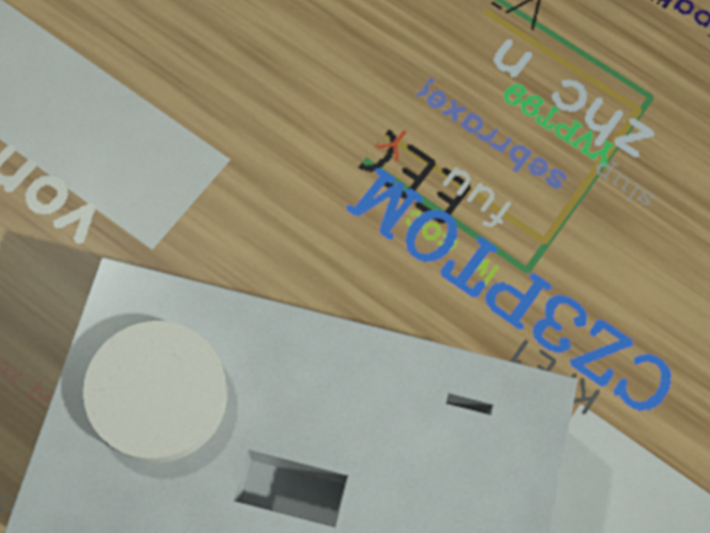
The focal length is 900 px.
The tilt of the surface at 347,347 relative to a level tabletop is 0 deg.
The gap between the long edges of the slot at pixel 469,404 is 0.4 cm.
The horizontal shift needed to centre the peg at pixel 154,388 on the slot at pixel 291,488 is 5.5 cm.
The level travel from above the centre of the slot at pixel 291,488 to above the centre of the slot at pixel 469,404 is 6.7 cm.
